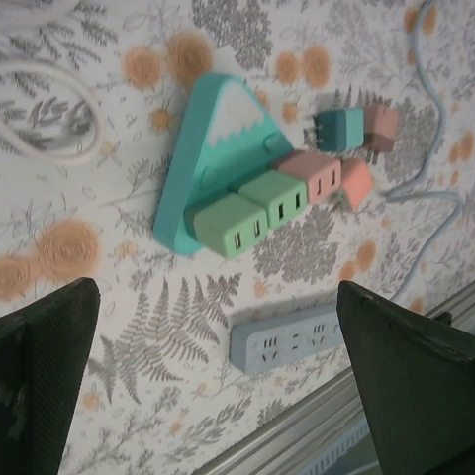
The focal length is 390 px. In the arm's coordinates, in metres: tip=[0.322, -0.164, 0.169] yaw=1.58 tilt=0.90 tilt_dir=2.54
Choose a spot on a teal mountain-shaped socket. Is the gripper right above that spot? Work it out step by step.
Teal mountain-shaped socket: at (208, 168)
Where the gripper would land: (88, 233)
Gap right in the picture ≈ 0.075 m
Gap up in the picture ≈ 0.045 m
Picture right, in the arm's axes = (cos(yaw), sin(yaw)) = (cos(1.58), sin(1.58)) = (-0.009, 1.000)
Picture up, in the arm's axes = (-sin(yaw), cos(yaw)) = (-1.000, -0.009)
Move = gap right × picture right + gap up × picture up = 0.075 × (-0.009, 1.000) + 0.045 × (-1.000, -0.009) = (-0.046, 0.075) m
Goal = tip + move = (0.322, -0.164) + (-0.046, 0.075) = (0.276, -0.089) m
Length of the move = √((-0.046)² + 0.075²) = 0.088 m
Lined up (within 0.02 m)? 0.088 ≥ 0.02, so no
